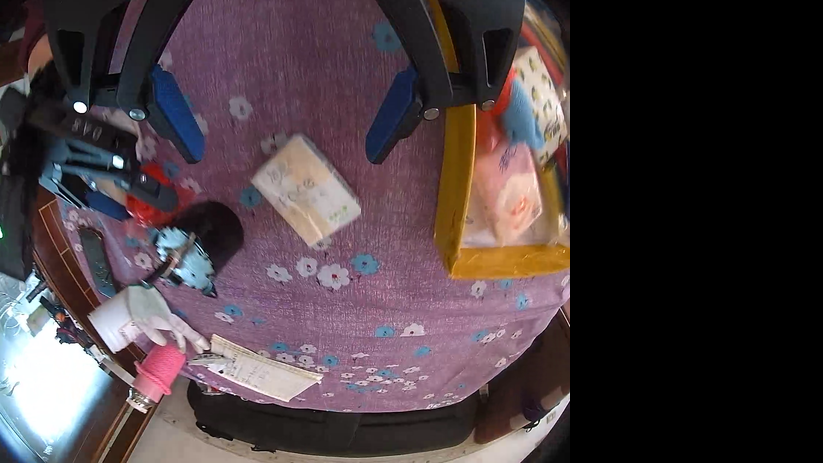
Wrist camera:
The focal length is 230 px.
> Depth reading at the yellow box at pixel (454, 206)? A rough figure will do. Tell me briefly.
Roughly 108 millimetres.
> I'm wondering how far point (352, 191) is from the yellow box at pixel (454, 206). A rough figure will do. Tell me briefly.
About 69 millimetres.
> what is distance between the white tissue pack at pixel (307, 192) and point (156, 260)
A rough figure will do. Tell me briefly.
Straight line: 230 millimetres.
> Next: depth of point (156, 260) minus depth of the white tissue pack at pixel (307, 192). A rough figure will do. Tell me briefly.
Depth difference is 120 millimetres.
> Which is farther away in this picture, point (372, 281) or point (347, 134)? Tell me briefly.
Point (372, 281) is further away.
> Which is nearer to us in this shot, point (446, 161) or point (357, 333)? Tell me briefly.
Should be point (446, 161).
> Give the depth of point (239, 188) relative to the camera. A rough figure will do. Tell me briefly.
Maybe 178 millimetres.
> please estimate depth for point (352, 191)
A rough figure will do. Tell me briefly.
Point (352, 191) sits about 142 millimetres away.
